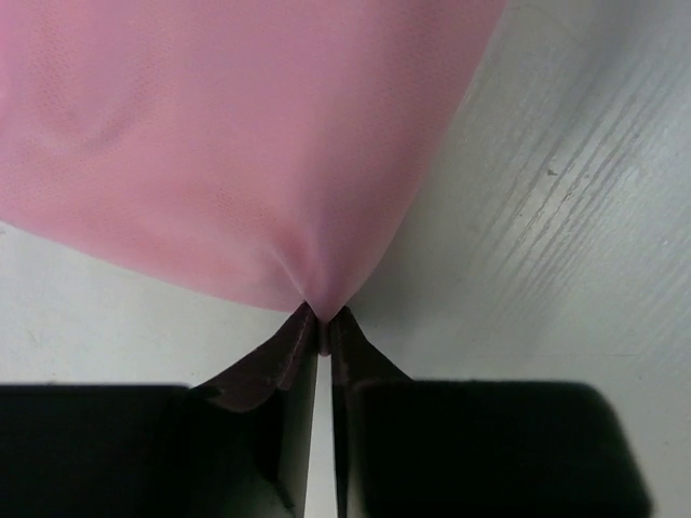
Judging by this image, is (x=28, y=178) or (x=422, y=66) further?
(x=28, y=178)

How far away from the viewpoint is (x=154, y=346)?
0.592 feet

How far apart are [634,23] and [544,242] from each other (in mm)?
57

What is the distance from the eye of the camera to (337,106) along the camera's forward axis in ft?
0.40

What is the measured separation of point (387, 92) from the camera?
4.68 inches

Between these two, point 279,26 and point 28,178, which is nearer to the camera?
point 279,26

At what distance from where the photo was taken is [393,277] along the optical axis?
14.1 cm

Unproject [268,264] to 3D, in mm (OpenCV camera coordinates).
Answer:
(-25, 0, 144)

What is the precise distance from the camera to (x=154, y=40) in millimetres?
119

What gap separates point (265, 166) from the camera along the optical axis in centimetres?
13.2

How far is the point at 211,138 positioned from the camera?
12.9 cm

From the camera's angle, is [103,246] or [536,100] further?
[103,246]

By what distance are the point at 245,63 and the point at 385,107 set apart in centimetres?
4.2

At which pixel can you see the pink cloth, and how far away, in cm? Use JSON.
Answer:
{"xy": [216, 151], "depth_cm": 13.1}

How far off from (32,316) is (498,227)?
0.661ft

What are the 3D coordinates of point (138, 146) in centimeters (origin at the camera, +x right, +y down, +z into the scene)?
(-6.3, -3.8, 13.1)

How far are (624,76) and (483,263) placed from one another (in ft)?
0.20

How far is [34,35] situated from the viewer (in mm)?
122
